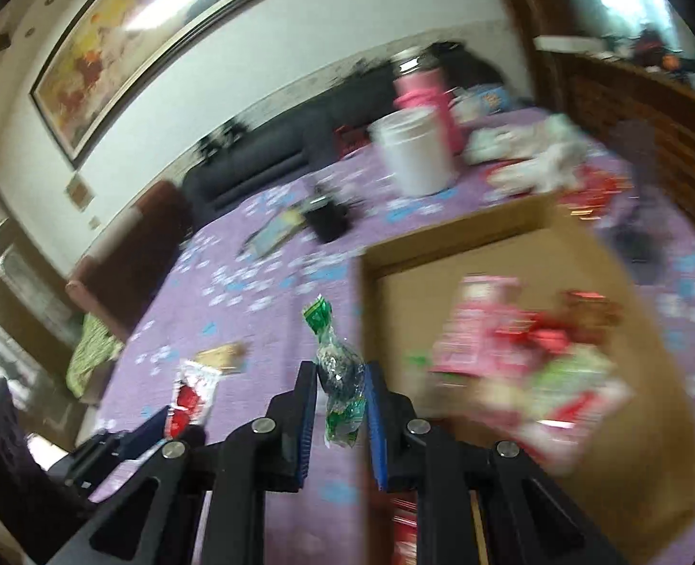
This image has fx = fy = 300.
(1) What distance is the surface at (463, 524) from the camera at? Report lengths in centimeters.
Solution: about 4.0 cm
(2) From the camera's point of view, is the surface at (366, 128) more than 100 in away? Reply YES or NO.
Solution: NO
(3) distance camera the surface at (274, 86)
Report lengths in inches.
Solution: about 51.6 in
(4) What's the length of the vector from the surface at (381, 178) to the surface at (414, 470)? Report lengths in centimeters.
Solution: about 44.8 cm
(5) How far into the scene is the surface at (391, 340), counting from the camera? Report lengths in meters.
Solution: about 0.238 m
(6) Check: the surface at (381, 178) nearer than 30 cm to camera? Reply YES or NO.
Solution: NO
